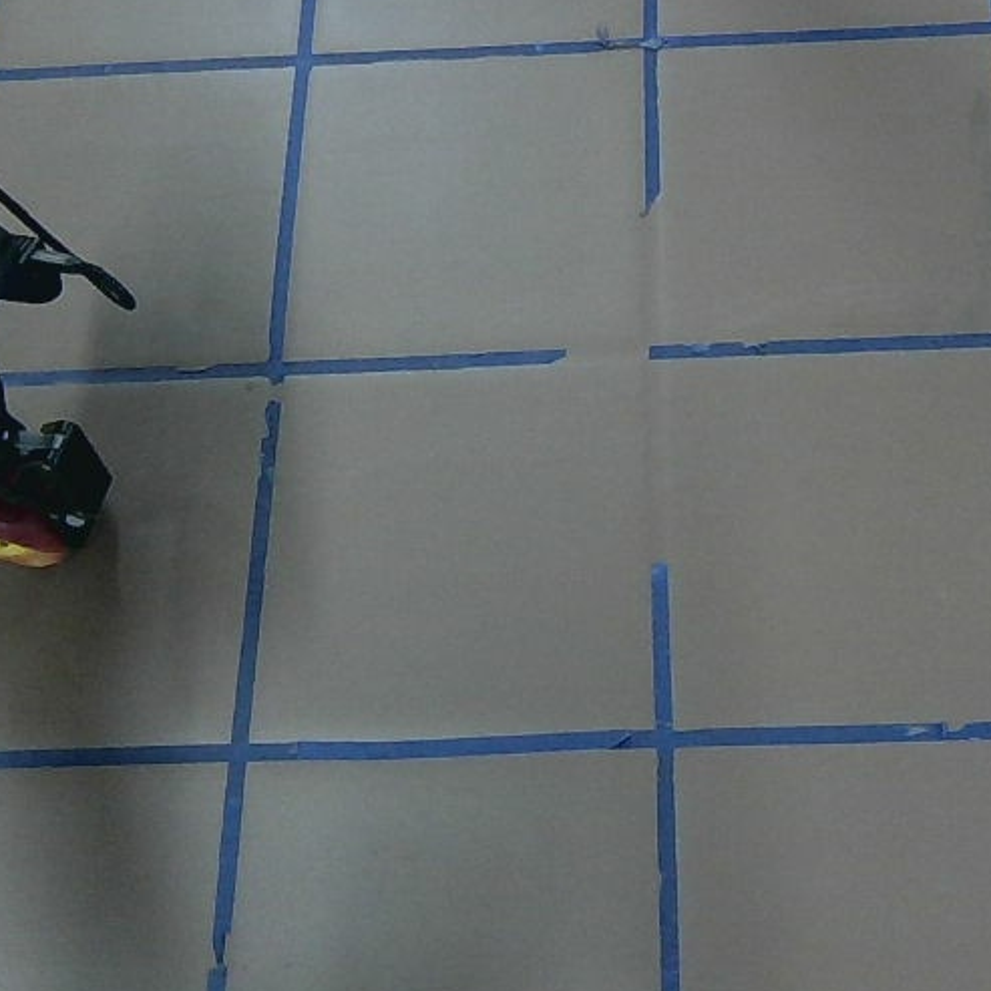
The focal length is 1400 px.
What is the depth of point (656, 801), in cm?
77.0
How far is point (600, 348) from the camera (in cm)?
88.3
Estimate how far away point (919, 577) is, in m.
0.814
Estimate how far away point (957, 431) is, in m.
0.853
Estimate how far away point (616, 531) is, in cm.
83.6
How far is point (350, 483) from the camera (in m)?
0.861
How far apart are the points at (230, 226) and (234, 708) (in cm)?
32.4
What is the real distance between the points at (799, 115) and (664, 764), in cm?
43.9
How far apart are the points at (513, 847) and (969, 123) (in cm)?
54.5
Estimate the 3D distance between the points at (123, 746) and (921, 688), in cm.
45.3
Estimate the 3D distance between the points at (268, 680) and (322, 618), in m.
0.046
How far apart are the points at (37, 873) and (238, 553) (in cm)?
20.3
